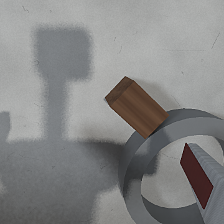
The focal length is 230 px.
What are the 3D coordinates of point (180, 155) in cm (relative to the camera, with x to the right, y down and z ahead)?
(5.5, 3.5, 18.7)

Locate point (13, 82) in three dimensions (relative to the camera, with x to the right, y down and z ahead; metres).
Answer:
(-0.069, -0.021, 0.155)

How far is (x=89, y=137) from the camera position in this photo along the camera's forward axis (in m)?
0.172

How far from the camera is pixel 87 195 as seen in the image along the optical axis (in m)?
0.185

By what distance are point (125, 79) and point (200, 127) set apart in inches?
2.35

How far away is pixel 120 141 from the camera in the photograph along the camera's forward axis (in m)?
0.177

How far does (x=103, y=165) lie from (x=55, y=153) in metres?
0.039

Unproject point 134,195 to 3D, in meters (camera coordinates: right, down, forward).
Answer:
(0.016, 0.059, 0.163)

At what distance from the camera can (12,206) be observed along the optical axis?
179mm

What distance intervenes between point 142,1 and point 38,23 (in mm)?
71

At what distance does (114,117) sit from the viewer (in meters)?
0.171

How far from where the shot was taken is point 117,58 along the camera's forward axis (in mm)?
160

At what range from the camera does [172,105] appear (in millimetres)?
175

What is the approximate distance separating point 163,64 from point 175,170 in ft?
0.285

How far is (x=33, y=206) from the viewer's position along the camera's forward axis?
0.181m

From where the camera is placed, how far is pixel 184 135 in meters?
0.156

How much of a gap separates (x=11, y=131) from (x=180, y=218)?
15.0 centimetres
